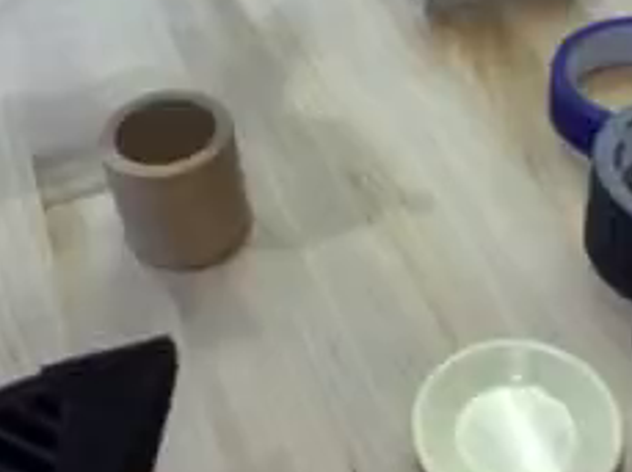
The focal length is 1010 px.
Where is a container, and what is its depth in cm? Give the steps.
Position in the image: (172, 175)
Endpoints: (158, 95), (196, 268)
Apparent size = √((196 − 158)² + (268 − 95)²) = 177 px
Physical size ≈ 7.9 cm
Depth = focal length × physical size / apparent size = 1010 × 7.9 / 177 = 45.1 cm
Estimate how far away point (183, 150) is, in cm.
46.2
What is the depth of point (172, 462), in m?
0.385
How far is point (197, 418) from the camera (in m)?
0.399
